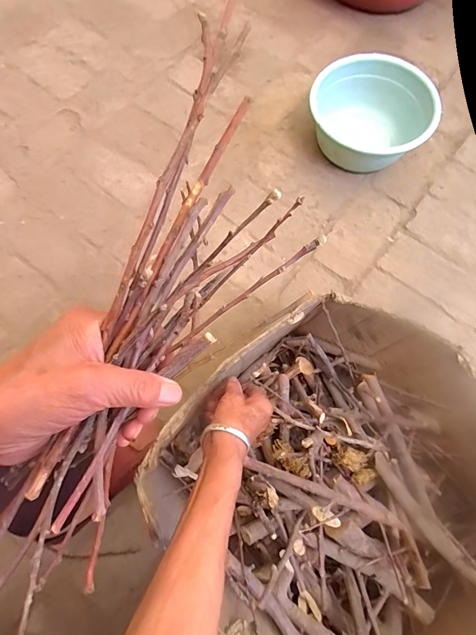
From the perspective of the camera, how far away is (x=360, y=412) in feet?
1.689

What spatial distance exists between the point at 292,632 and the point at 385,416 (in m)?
0.297

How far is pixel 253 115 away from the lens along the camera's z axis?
0.856m

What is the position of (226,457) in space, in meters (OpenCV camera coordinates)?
(-0.012, 0.141, 0.348)

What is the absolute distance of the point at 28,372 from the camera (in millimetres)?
186

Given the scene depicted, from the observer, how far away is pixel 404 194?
0.788m

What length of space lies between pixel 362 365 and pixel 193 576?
0.415 metres

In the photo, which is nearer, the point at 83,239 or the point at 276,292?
the point at 276,292

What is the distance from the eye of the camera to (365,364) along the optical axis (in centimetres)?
57.2

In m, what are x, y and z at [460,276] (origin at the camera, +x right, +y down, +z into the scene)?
(0.470, -0.086, 0.729)

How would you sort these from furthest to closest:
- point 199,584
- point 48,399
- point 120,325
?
point 199,584 > point 120,325 > point 48,399

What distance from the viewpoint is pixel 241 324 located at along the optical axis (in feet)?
2.270

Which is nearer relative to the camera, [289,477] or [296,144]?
[289,477]

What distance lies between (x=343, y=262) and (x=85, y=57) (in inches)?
34.19

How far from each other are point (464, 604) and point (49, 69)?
1.403 m

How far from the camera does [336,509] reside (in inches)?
16.76

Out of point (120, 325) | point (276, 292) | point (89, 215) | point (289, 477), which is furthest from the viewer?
point (89, 215)

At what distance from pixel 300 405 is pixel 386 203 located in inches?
20.77

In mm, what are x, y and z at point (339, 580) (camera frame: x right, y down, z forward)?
(159, 412, 542)

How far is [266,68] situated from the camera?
35.62 inches

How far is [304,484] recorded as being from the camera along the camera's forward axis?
1.436 ft

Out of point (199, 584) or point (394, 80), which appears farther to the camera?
point (394, 80)

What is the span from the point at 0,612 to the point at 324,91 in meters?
1.146
